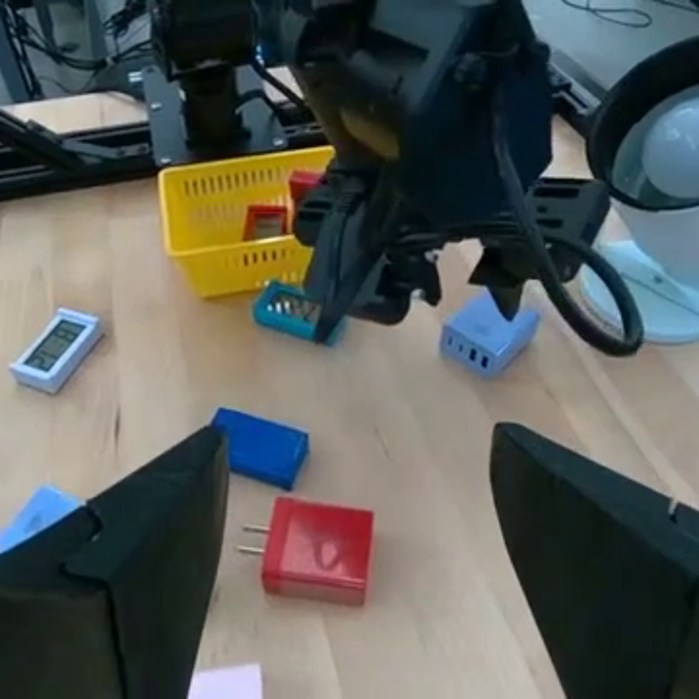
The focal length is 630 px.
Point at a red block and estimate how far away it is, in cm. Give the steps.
Position in the image: (317, 552)
Opposite edges: (267, 543), (368, 558)
Size in the image = sqrt((368 - 267)^2 + (558 - 543)^2) = 102 px
Real size ≈ 5.3 cm
Depth = focal length * real size / size in the image = 630 * 5.3 / 102 = 32.7 cm
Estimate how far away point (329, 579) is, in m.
0.319
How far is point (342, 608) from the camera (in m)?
0.333
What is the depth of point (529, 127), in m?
0.232
